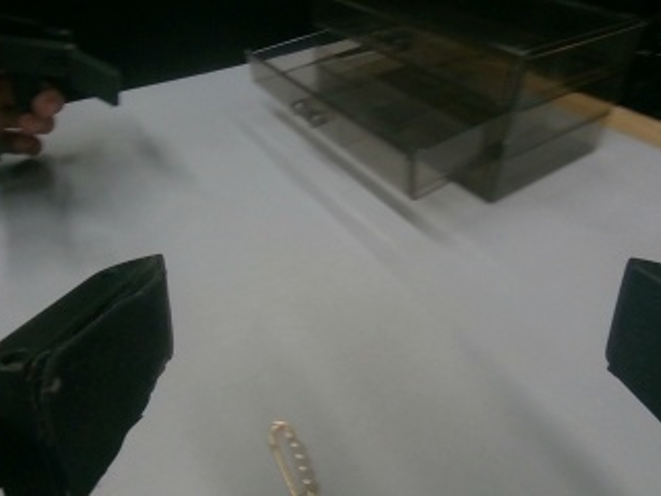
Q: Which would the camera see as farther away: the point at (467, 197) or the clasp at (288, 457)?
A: The point at (467, 197) is the farther one.
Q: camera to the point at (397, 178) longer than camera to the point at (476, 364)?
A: yes
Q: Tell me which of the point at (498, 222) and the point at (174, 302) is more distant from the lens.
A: I think the point at (498, 222).
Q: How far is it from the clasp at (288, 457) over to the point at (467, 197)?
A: Straight line: 22.1cm.
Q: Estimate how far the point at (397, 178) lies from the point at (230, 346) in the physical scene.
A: It's about 14.0cm.
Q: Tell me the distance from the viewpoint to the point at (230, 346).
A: Roughly 23.8cm from the viewpoint.
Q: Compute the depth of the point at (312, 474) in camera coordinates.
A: It's roughly 18.8cm from the lens.
